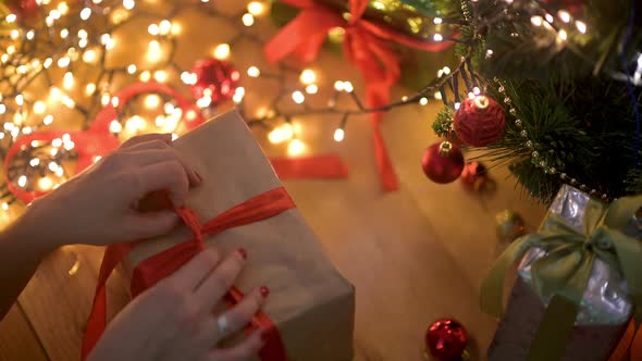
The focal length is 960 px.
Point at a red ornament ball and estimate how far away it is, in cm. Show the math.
Position in the image: (480, 121)
Edge pixels: (456, 133), (503, 110)
Size in the image = sqrt((503 - 456)^2 + (133 - 110)^2) = 52 px
Actual size ≈ 6.0 cm
Distance = focal length * actual size / size in the image = 960 * 6.0 / 52 = 110.8 cm
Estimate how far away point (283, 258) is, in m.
1.12
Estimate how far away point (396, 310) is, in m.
1.33
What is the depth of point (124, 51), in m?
1.57
